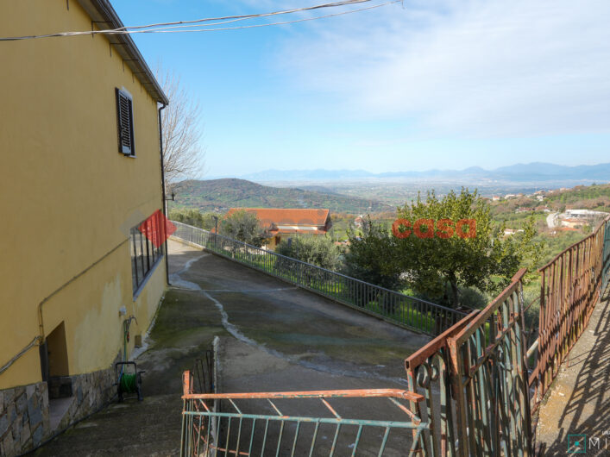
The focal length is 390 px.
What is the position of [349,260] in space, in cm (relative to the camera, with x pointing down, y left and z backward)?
(165, -227, -1966)

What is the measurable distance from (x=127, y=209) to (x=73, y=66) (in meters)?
3.44

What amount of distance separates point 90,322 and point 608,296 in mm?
8088

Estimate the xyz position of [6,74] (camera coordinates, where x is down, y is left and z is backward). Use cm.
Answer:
(-144, 280, -355)

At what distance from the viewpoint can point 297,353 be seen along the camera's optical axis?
8.90 m

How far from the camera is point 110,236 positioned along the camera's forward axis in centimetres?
687

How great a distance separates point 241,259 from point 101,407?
39.9 ft

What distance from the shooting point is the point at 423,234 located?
16190mm

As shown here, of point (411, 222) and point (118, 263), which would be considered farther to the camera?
point (411, 222)

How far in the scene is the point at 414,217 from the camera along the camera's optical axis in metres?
17.0

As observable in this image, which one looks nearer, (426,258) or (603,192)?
(426,258)

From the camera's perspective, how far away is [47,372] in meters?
4.70

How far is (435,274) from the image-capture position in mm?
16043

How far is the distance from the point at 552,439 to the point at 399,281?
54.3 feet

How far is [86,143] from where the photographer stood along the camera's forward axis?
5.82 metres

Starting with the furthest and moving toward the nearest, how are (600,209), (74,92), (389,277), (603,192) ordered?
(603,192) → (600,209) → (389,277) → (74,92)

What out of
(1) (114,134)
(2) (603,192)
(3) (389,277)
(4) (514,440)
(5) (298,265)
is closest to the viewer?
(4) (514,440)

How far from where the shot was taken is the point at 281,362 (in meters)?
8.23

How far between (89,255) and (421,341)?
30.2 feet

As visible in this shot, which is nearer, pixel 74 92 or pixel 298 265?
pixel 74 92

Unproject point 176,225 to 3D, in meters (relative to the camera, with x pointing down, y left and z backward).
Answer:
(-0.17, 7.36, -21.86)

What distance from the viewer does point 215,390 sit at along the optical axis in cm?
588

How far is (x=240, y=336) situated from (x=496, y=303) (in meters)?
8.13
